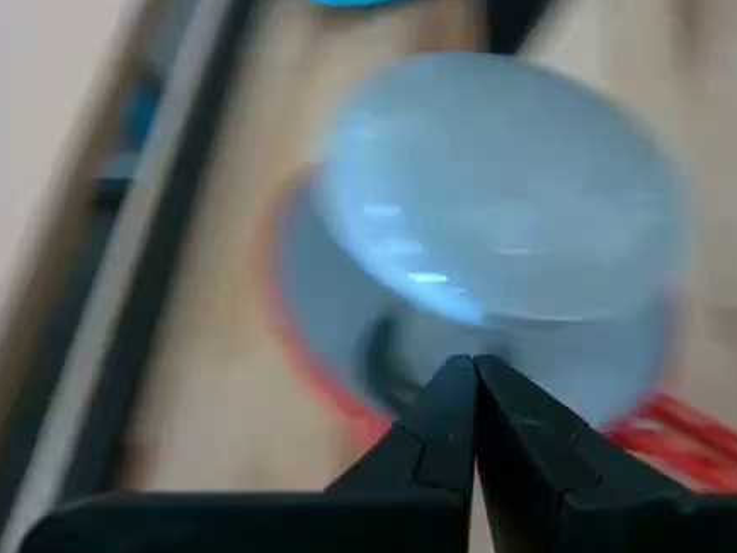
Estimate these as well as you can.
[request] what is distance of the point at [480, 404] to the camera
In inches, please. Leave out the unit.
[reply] 3.4
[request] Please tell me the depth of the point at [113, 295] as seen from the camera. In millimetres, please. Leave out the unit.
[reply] 306
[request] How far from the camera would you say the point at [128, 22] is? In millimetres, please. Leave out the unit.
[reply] 401
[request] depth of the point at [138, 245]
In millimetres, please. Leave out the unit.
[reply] 316
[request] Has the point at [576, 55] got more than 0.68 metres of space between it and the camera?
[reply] No
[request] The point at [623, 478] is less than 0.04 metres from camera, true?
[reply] No
